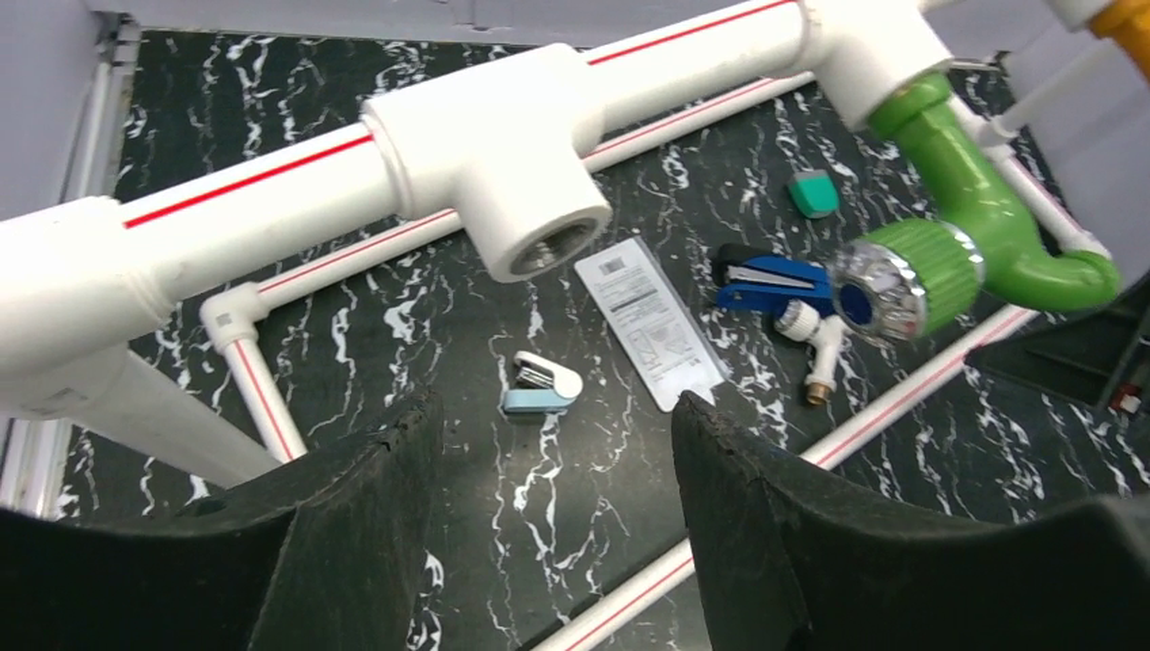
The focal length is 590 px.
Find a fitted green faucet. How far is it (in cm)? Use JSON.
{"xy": [911, 271], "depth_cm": 17.7}
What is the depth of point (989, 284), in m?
0.19
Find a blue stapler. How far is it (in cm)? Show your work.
Position in the image: (760, 278)
Edges: (768, 312), (777, 256)
Apparent size = sqrt((777 - 768)**2 + (312 - 256)**2) = 57 px
True size ~ 5.9 cm
Depth = focal length * true size / apparent size = 590 * 5.9 / 57 = 61.1 cm
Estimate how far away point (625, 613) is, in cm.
46.3
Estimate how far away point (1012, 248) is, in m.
0.19
